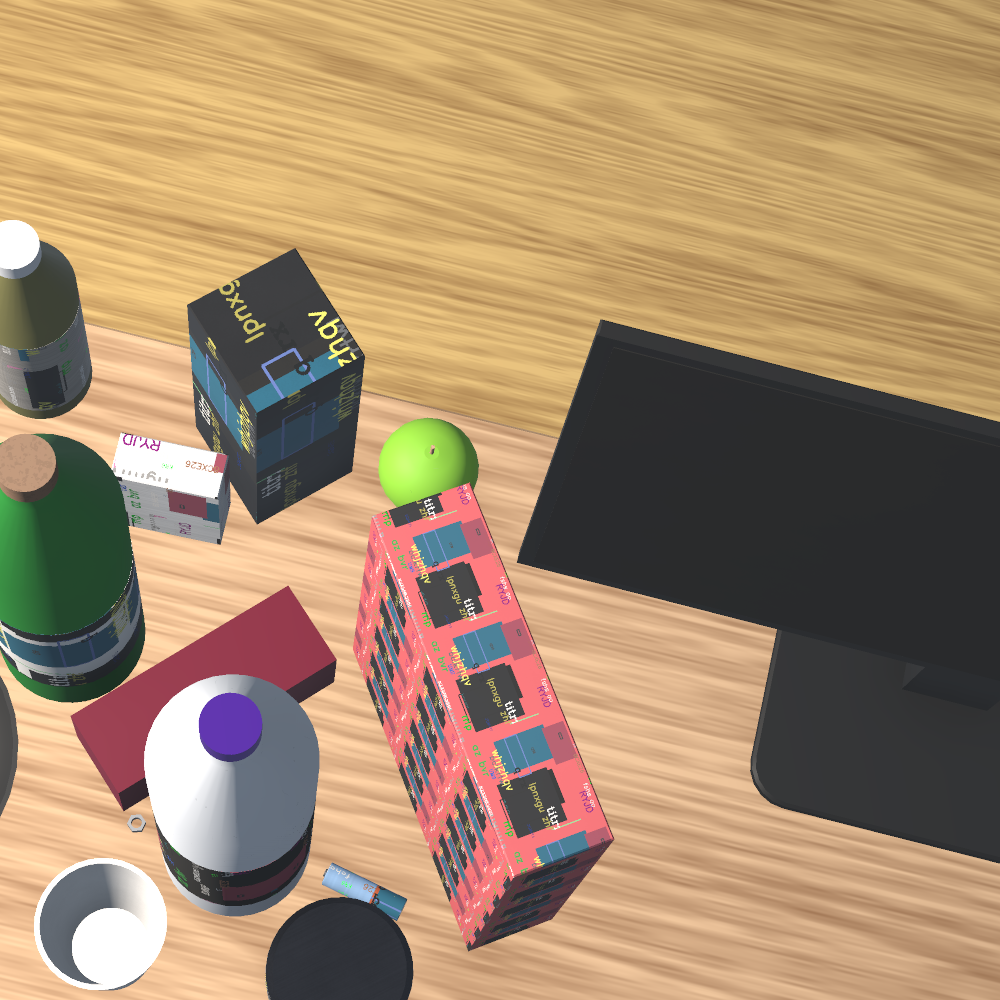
Which is at less depth: the bottle at [65, 570] or the battery at [363, 890]? the bottle
Range to the block at [233, 648]? Round it. 1.4 metres
How far off is pixel [893, 723] from whoever took this picture? Round it. 1.5 metres
